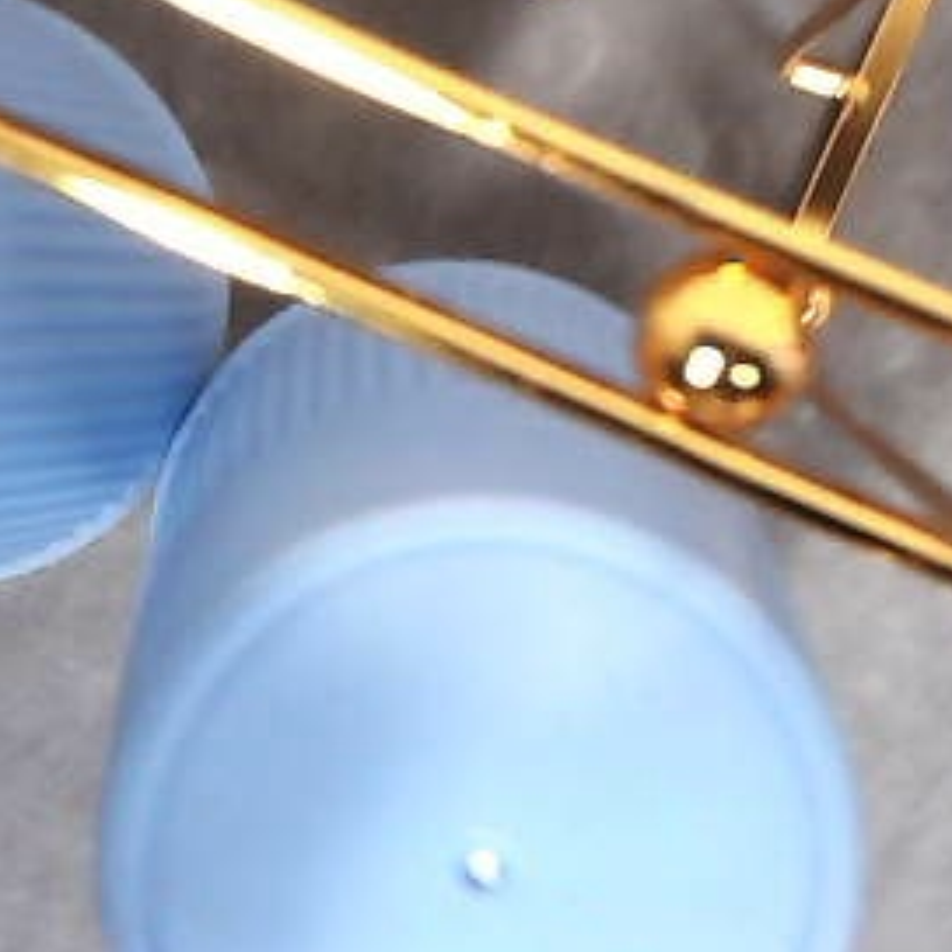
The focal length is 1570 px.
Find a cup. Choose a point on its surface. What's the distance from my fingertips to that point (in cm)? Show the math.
Where the fingertips would meet: at (534, 804), depth ≈ 12.3 cm
Cup: at (481, 817), depth ≈ 11.5 cm
Ahead = object depth - fingertip depth = 11.5 - 12.3 = -0.8 cm
Right of the fingertips ≈ -0.4 cm
Down from the fingertips ≈ -0.1 cm
Total distance = √(ahead² + right² + down²) = √((-0.8)² + (-0.4)² + (-0.1)²) = 0.9 cm
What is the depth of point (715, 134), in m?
0.24
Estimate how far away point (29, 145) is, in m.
0.10
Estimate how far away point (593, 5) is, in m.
0.24
